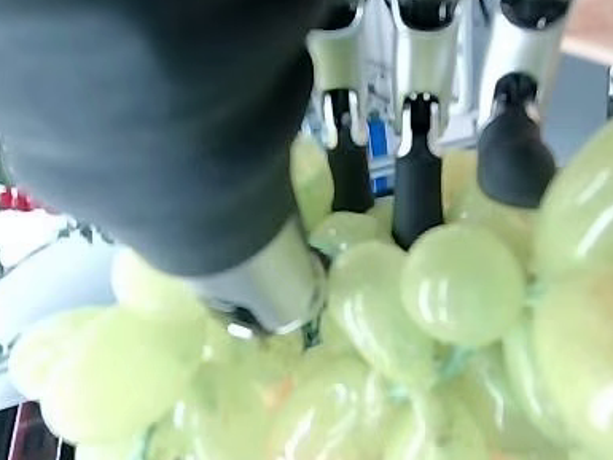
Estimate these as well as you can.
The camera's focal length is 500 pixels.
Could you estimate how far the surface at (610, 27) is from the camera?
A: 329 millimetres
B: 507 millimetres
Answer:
A
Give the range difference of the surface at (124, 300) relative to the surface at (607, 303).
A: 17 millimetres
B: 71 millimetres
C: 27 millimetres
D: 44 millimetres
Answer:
D
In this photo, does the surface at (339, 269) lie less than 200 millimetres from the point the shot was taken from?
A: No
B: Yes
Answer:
B
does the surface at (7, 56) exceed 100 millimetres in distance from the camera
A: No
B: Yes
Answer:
A
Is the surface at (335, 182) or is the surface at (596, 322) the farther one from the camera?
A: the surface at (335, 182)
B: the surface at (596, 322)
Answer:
A
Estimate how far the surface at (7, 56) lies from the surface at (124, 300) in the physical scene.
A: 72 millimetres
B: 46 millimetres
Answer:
A
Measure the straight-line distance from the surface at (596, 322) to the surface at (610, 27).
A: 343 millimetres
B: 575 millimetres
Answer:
A
